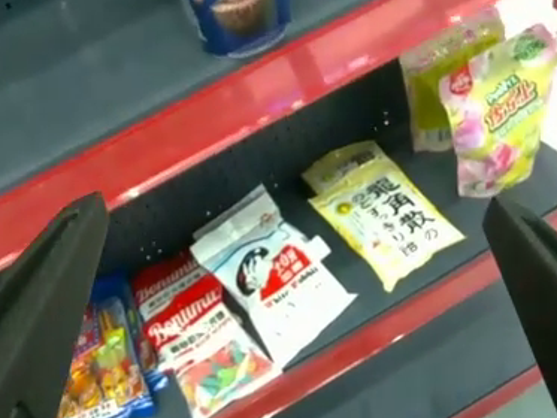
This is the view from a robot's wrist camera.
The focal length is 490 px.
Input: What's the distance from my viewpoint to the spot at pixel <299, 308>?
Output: I'd estimate 0.629 m.
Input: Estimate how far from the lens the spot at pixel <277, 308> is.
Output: 0.630 m.
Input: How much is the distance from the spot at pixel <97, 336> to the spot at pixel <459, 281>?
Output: They're about 0.497 m apart.
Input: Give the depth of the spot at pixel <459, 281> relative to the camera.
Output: The camera is 0.648 m from the spot at pixel <459, 281>.
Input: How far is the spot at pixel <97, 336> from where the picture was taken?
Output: I'd say 0.665 m.
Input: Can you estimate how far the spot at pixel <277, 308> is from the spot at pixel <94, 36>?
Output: About 0.382 m, straight-line.
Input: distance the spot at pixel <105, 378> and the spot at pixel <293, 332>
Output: 0.253 m or so.
